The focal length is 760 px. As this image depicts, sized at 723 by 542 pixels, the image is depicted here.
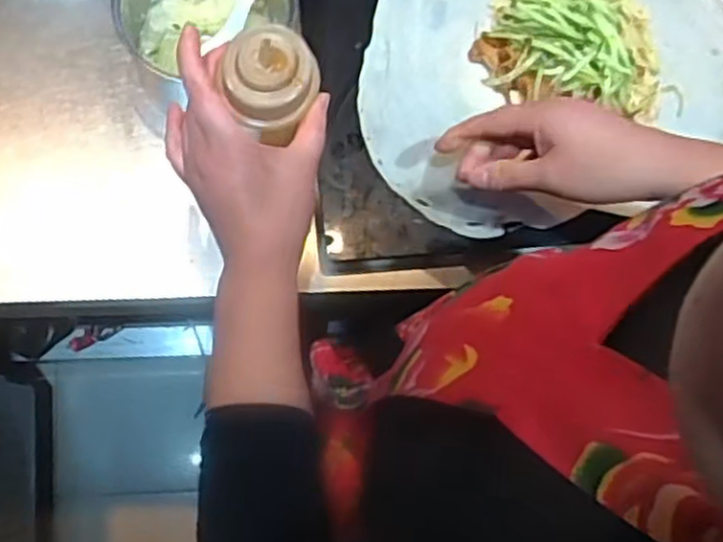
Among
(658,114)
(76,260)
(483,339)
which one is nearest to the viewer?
(483,339)

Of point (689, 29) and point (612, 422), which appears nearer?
point (612, 422)

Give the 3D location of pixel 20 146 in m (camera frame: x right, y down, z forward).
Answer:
(-0.298, -0.110, 0.626)

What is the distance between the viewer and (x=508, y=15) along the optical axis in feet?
2.195

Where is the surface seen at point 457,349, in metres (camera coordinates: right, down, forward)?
(0.036, 0.030, 0.307)

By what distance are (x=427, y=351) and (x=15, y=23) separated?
21.32 inches

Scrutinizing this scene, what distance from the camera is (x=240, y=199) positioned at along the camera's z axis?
0.457 metres

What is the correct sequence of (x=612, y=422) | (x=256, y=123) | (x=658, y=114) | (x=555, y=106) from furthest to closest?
1. (x=658, y=114)
2. (x=555, y=106)
3. (x=256, y=123)
4. (x=612, y=422)

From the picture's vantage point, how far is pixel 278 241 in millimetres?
464

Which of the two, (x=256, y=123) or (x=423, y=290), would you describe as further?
(x=423, y=290)

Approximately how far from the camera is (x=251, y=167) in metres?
0.457

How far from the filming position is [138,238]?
2.059 ft

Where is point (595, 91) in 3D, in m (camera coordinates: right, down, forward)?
(0.180, -0.142, 0.651)

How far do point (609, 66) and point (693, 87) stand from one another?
10.8 centimetres

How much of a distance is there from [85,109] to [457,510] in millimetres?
450

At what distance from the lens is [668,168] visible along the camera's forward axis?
1.669ft

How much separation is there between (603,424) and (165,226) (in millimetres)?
470

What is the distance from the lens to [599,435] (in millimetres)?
230

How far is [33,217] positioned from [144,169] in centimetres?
10.5

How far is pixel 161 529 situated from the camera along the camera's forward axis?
1311 millimetres

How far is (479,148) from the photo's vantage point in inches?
22.89

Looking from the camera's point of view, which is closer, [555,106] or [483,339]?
[483,339]

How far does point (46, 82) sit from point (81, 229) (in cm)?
13.9
